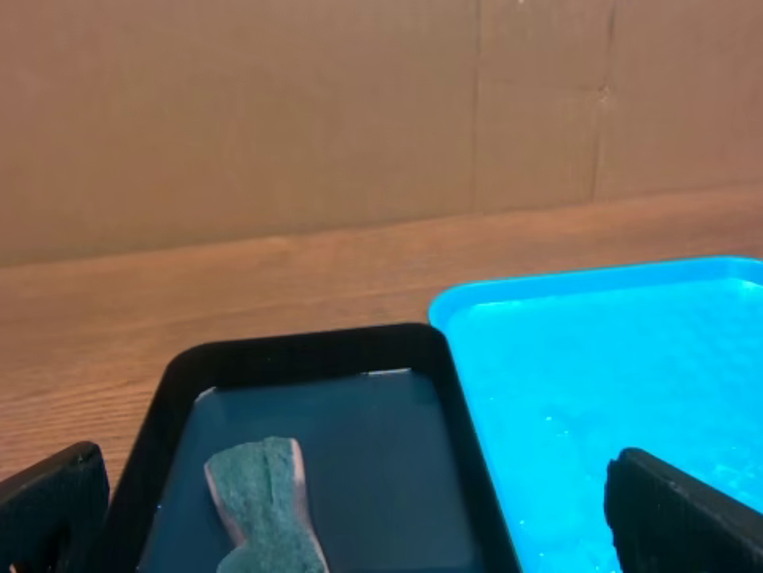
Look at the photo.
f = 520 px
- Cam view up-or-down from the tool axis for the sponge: Down.
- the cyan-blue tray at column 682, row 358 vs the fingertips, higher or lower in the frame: Higher.
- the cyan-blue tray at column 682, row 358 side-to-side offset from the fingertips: Right: 22.9cm.
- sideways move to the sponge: Left: 5.7cm.
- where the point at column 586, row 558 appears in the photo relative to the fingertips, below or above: Below.
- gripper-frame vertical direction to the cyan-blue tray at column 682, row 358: Down.
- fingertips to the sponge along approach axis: 13.5cm.
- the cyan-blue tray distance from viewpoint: 36.1cm.
